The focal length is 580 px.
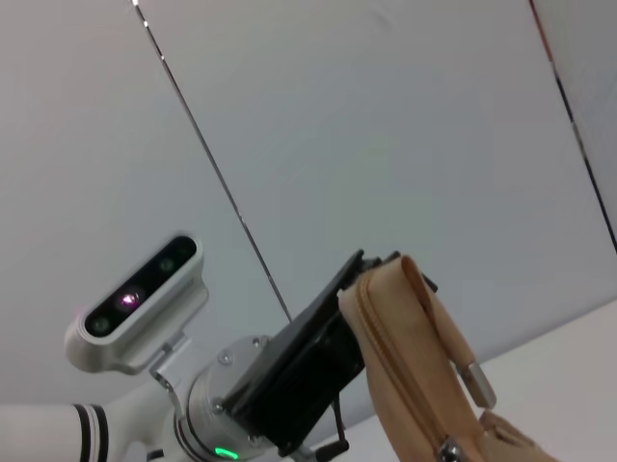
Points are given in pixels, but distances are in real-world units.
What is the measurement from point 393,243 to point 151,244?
0.913ft

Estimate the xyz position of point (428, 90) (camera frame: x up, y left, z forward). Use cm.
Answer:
(15.7, -12.6, 64.9)

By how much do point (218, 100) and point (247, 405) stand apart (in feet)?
1.43

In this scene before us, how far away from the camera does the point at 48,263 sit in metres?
0.66

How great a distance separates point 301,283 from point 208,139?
197 millimetres

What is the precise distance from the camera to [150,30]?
61.2 cm

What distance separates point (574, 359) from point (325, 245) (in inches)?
11.80

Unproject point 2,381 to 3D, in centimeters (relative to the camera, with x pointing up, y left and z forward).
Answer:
(-17.5, 36.4, 68.7)

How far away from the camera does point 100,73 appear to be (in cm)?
61.7

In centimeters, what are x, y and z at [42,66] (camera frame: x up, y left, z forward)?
(17.1, 28.2, 61.1)

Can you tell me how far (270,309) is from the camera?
27.25 inches

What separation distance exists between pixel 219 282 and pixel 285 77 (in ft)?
0.80

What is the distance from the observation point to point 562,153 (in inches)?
26.68

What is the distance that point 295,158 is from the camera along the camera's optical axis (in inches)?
25.75

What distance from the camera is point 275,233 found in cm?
67.2

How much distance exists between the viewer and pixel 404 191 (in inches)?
26.48

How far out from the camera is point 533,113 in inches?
26.17

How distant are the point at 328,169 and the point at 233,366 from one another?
1.269ft
